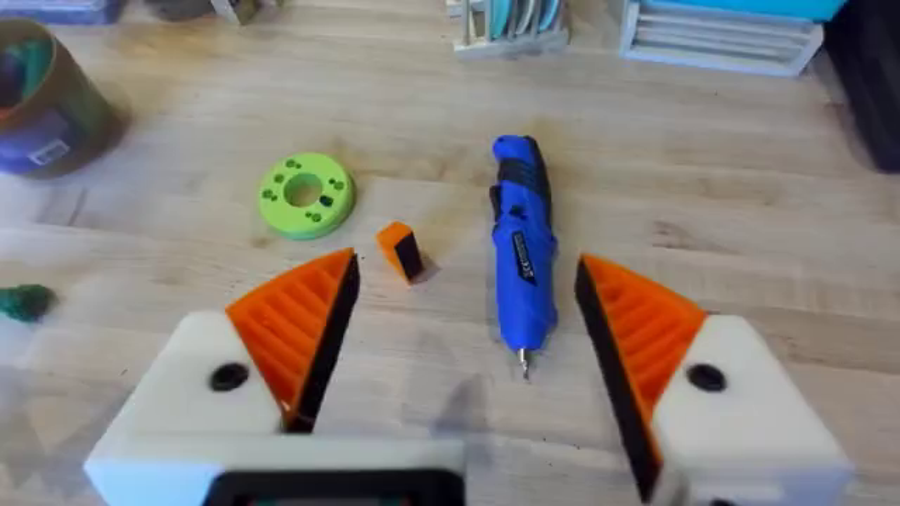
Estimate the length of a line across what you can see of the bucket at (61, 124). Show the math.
Actual size ≈ 12.9 cm
Opposite edges: (59, 42), (59, 174)
Size in the image = 174 − 42 = 132 px
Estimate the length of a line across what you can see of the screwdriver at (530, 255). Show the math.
Actual size ≈ 4.9 cm
Opposite edges: (495, 258), (552, 254)
Size in the image = √((552 − 495)² + (258 − 254)²) = 57 px
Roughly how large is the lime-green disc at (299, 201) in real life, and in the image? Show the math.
Actual size ≈ 8.7 cm
Opposite edges: (273, 228), (338, 164)
Size in the image = √((338 − 273)² + (228 − 164)²) = 91 px
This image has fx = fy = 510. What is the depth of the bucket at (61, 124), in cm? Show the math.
Depth = focal length × actual size / size in the image = 510 × 12.9 / 132 = 49.8 cm
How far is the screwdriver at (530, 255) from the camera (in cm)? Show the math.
Depth = focal length × actual size / size in the image = 510 × 4.9 / 57 = 43.8 cm
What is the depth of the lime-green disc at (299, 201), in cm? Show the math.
Depth = focal length × actual size / size in the image = 510 × 8.7 / 91 = 48.8 cm
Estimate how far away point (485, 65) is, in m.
0.573
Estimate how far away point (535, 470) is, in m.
0.401
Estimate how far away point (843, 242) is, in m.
0.466
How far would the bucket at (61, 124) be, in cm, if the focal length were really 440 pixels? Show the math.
Depth = focal length × actual size / size in the image = 440 × 12.9 / 132 = 43.0 cm
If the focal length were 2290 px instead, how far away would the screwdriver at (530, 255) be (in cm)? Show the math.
Depth = focal length × actual size / size in the image = 2290 × 4.9 / 57 = 196.9 cm
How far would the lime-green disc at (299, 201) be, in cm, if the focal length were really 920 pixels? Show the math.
Depth = focal length × actual size / size in the image = 920 × 8.7 / 91 = 88.0 cm
